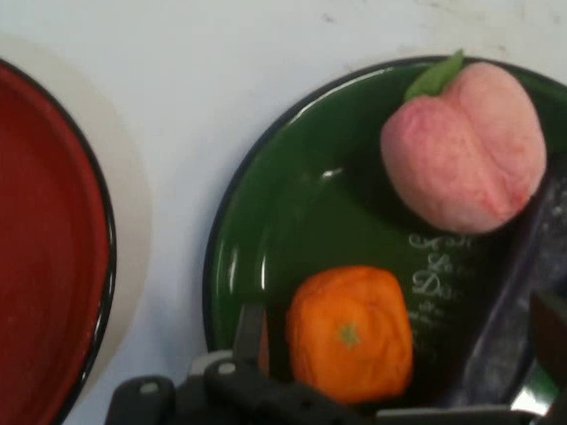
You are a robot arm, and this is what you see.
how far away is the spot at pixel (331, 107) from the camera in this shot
0.294m
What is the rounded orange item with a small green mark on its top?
A toy tangerine
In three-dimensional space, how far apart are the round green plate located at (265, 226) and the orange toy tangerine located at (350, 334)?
0.076m
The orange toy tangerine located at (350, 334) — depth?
0.241m
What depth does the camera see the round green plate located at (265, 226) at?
0.292m
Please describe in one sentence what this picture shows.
A robot gripper is positioned over a green dish holding artificial produce, with part of a red dish visible on the white surface to the left.
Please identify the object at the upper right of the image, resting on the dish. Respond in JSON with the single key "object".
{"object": "toy peach"}
